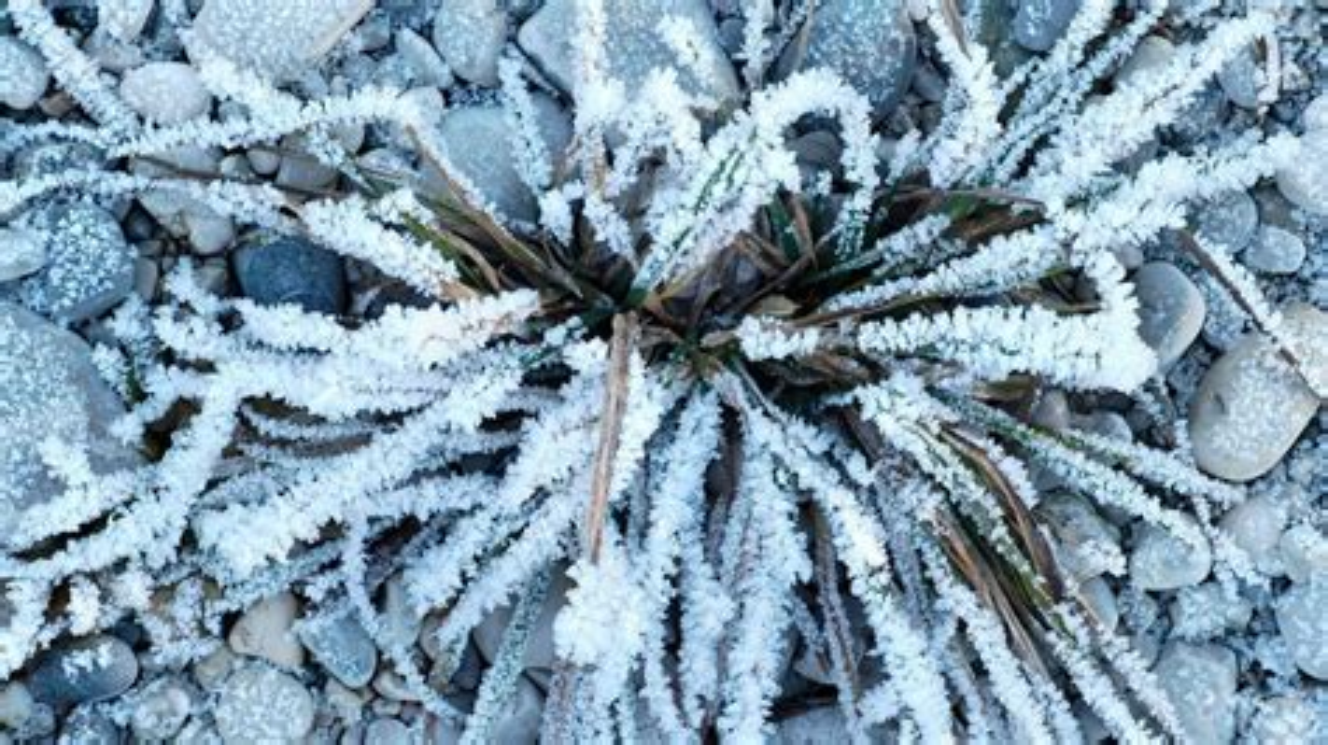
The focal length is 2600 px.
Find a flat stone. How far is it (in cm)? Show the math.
Position in the image: (497, 152)
Edges: (427, 172), (570, 138)
Apparent size = sqrt((570 - 427)**2 + (172 - 138)**2) = 147 px
True size ~ 5.0 cm
Depth = focal length * true size / apparent size = 2600 * 5.0 / 147 = 88.4 cm
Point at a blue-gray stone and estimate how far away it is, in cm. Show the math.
Position in the image: (79, 264)
Edges: (63, 320), (93, 205)
Apparent size = sqrt((93 - 63)**2 + (320 - 205)**2) = 119 px
True size ~ 4.0 cm
Depth = focal length * true size / apparent size = 2600 * 4.0 / 119 = 87.4 cm
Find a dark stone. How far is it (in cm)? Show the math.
Position in the image: (292, 275)
Edges: (233, 261), (343, 287)
Apparent size = sqrt((343 - 233)**2 + (287 - 261)**2) = 113 px
True size ~ 3.8 cm
Depth = focal length * true size / apparent size = 2600 * 3.8 / 113 = 87.4 cm
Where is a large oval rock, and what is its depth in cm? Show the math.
Position in the image: (85, 670)
Edges: (29, 684), (135, 659)
Apparent size = sqrt((135 - 29)**2 + (684 - 659)**2) = 109 px
True size ~ 3.6 cm
Depth = focal length * true size / apparent size = 2600 * 3.6 / 109 = 85.9 cm
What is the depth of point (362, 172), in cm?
86.1
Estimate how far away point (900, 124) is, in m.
0.901
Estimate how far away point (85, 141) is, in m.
0.872
